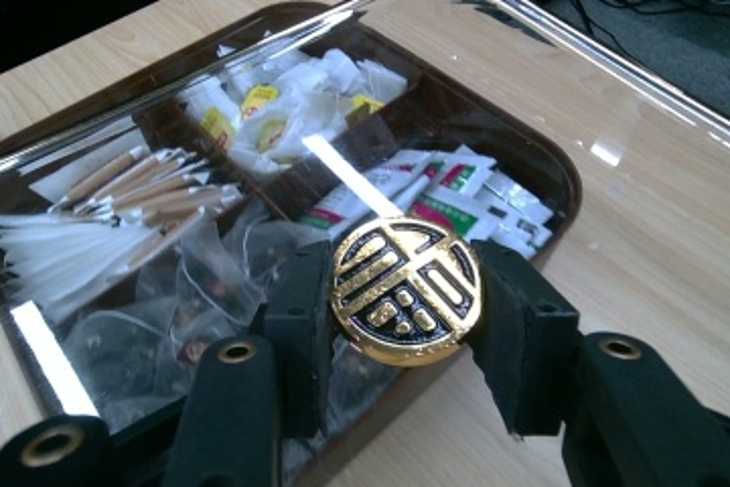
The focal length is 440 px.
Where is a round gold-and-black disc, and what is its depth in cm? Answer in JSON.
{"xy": [406, 295], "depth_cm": 8.5}
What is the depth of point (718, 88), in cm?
128.4
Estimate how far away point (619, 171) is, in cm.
29.4
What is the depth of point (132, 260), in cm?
21.5
